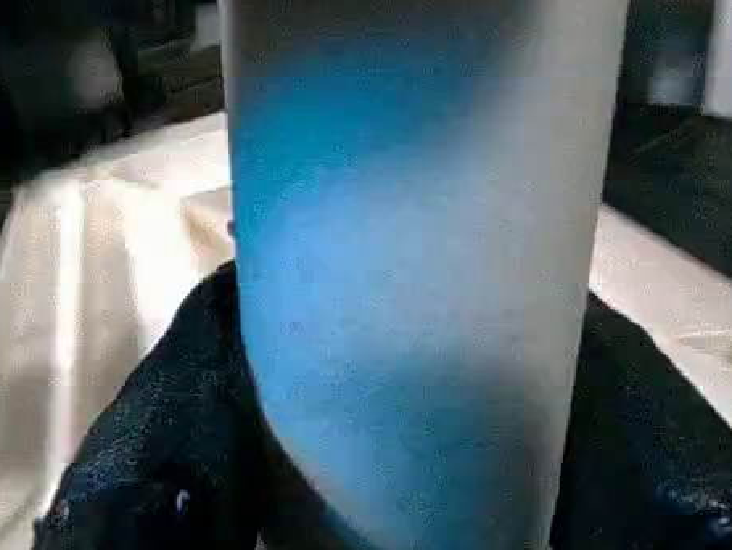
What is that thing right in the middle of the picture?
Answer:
It's a tall, smooth, upright object that looks like a tube or cylinder, though I can't tell exactly what it's for.
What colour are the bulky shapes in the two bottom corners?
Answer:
Black
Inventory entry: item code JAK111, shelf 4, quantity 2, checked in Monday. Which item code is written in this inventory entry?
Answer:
JAK111
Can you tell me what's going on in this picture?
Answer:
A tall, smooth, pale object with a bluish tint is seen up close between two dark shapes, with a bright cream-coloured surface behind it.
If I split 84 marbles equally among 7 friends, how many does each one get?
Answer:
12 marbles
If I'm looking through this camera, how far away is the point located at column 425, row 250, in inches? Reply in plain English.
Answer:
The distance between the lens and the point located at column 425, row 250 is 2.5 in.
